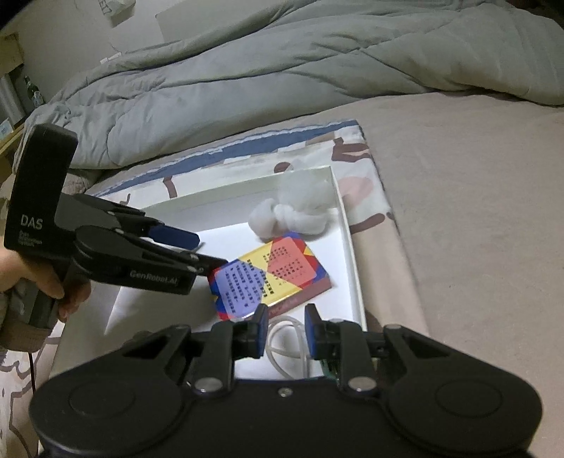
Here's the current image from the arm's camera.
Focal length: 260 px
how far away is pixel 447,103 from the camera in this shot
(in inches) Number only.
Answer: 15.3
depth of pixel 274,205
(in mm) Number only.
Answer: 247
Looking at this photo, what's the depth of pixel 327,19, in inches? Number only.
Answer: 16.8
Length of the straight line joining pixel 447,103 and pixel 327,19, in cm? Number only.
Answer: 32.5
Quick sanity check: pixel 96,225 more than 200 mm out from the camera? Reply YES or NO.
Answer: NO.
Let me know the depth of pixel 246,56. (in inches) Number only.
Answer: 17.2
